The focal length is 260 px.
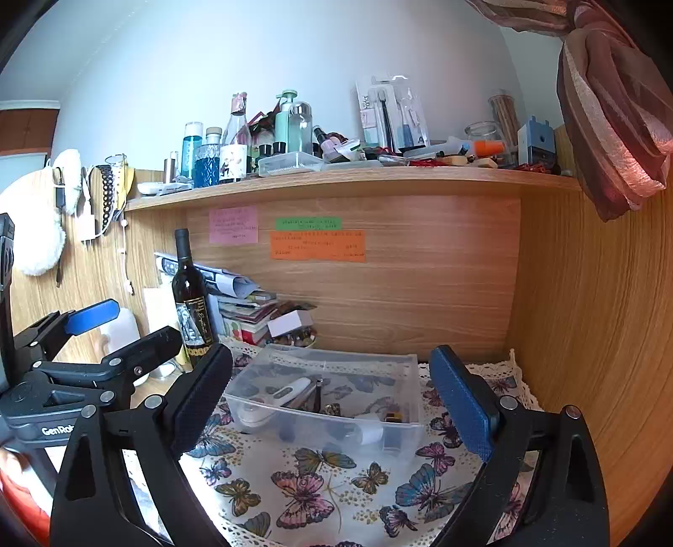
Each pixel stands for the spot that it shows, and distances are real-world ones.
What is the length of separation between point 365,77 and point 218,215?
1.465 ft

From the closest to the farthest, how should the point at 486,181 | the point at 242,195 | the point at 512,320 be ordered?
the point at 486,181 < the point at 242,195 < the point at 512,320

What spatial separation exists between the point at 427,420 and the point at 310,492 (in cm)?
19.6

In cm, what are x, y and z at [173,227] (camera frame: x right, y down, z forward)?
(-39.0, -12.9, 55.3)

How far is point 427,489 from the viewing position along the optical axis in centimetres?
20.7

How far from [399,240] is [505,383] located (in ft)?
1.092

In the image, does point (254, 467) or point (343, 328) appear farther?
point (343, 328)

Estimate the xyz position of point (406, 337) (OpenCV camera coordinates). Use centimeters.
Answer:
(15.7, 12.0, 51.3)

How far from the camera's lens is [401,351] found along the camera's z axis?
1.710ft

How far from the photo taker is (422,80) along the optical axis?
1.283 feet

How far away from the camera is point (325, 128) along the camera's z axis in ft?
1.558

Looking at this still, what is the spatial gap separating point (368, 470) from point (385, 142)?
0.494 m

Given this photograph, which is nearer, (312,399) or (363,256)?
(312,399)

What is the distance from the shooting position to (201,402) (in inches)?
3.00

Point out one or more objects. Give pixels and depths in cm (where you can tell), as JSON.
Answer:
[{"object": "butterfly cloth", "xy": [319, 488], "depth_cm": 22.5}, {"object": "crowded wooden shelf", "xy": [336, 179], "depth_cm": 27.2}, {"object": "white thermometer", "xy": [286, 391], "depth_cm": 38.2}, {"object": "clear plastic bin", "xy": [336, 361]}, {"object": "dark wine bottle", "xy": [189, 298], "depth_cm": 41.6}]

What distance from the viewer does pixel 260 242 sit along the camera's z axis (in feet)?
1.822

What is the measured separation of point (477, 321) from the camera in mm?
461

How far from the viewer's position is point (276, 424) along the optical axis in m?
0.288
